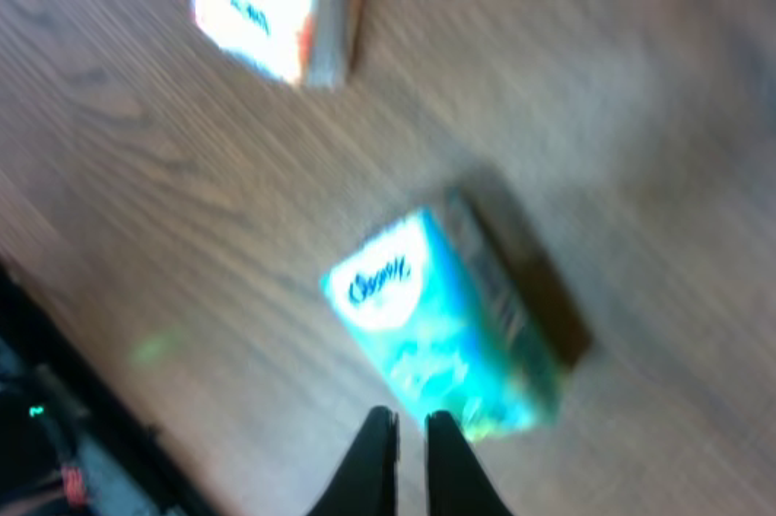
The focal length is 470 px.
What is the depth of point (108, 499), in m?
0.32
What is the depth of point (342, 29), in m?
0.14
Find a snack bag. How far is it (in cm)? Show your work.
Location: (420, 293)
Opposite edges: (384, 230), (504, 434)
Span in the image = sqrt((504 - 384)^2 + (434 - 230)^2) = 237 px
Actual span ≈ 7.1 cm
Depth = focal length * actual span / span in the image = 470 * 7.1 / 237 = 14.1 cm
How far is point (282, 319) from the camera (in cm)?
21.5
